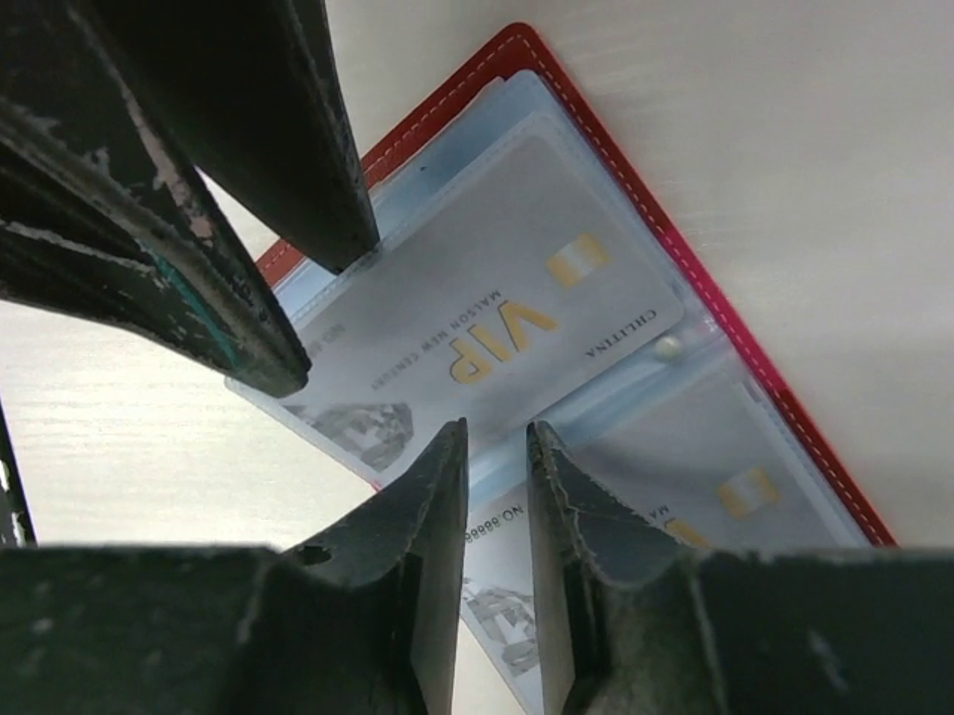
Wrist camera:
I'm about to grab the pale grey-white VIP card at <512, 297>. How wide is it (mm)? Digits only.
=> 54
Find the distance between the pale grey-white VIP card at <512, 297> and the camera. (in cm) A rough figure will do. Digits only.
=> 15
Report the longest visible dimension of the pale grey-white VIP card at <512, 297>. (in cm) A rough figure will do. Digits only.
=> 9
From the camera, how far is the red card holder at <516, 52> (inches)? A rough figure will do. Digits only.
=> 6
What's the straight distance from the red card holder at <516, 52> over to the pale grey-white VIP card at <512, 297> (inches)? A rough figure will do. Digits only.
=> 2
